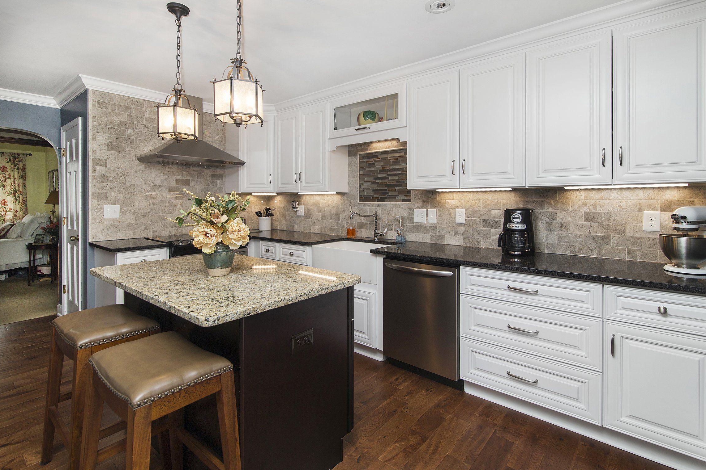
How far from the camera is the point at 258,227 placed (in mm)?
4613

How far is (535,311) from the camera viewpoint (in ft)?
6.58

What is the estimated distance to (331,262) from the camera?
3.08 meters

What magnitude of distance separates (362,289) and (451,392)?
988mm

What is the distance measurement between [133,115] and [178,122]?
80.5 inches

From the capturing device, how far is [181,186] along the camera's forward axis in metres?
3.97

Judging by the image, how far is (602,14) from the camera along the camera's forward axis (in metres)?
2.01

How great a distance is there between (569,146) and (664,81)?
1.70ft

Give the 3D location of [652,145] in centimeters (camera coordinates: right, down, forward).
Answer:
(164, -49, 191)

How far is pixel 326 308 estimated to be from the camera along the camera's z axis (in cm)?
162

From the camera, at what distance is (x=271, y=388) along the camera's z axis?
1.38 metres

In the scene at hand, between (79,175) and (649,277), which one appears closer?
(649,277)

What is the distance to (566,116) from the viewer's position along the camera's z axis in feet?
7.10

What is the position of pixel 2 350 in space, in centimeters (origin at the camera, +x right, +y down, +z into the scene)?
(-307, 101, 306)

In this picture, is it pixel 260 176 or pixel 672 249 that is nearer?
pixel 672 249

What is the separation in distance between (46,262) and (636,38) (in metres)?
8.67

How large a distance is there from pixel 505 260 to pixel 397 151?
1565 millimetres

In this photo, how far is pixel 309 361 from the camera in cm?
155

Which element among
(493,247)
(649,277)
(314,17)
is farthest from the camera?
(493,247)

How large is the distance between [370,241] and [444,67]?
163 cm

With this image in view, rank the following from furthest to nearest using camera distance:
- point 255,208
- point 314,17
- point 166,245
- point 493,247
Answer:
point 255,208 → point 166,245 → point 493,247 → point 314,17

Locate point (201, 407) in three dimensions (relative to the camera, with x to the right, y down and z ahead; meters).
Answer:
(-0.66, 0.75, 1.52)

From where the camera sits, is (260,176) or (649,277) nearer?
(649,277)
